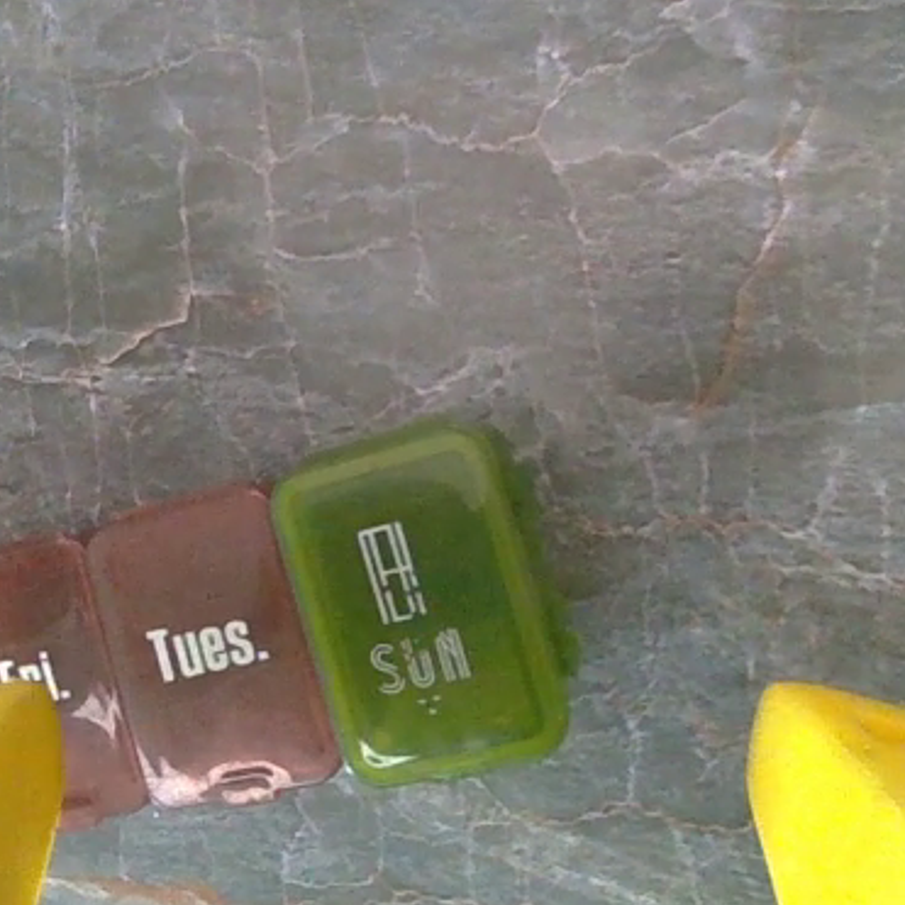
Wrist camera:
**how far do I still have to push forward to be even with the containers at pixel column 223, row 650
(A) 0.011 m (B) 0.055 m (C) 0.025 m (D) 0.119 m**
C

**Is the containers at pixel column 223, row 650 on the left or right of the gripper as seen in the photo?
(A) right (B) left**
B

